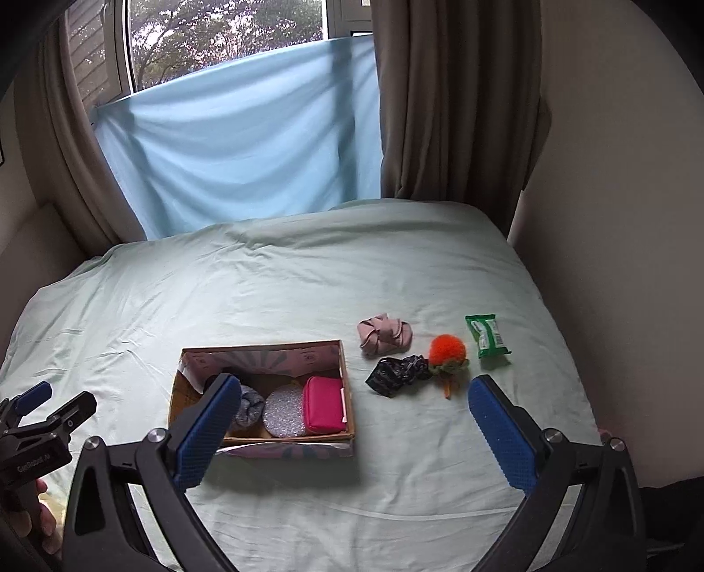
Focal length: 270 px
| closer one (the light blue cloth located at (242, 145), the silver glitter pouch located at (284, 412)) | The silver glitter pouch. |
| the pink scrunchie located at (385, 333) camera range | 512 millimeters. |
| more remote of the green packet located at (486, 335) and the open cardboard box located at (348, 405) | The green packet. |
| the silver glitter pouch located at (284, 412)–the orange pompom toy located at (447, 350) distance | 307 millimeters. |
